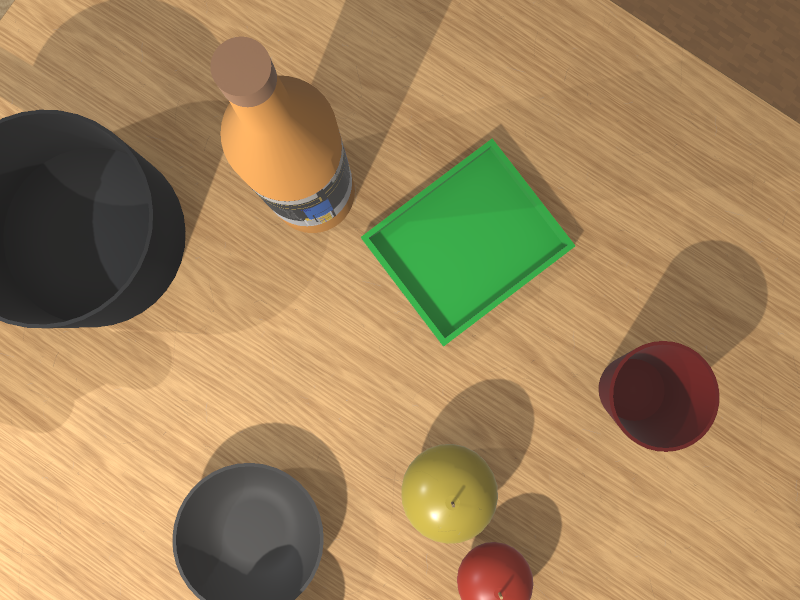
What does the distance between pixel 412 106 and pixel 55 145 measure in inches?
12.42

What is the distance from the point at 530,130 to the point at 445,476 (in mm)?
317

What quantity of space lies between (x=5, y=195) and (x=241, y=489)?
0.332m

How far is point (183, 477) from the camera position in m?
0.646

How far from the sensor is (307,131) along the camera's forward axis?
442 millimetres

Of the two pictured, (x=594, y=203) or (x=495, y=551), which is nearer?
(x=495, y=551)

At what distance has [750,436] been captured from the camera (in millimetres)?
649

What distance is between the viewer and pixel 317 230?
646 millimetres

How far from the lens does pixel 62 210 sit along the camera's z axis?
25.80 inches

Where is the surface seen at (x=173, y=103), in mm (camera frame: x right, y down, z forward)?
(-206, -179, 665)

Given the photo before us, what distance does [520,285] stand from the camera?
0.643 metres

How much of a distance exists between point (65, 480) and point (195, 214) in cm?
26.2

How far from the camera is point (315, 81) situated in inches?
26.24

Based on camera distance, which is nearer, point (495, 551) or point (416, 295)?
point (495, 551)

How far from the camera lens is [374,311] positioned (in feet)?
2.148

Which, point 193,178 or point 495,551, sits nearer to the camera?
point 495,551

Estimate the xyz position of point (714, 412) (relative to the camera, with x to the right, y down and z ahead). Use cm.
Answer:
(24.6, 8.8, 57.2)
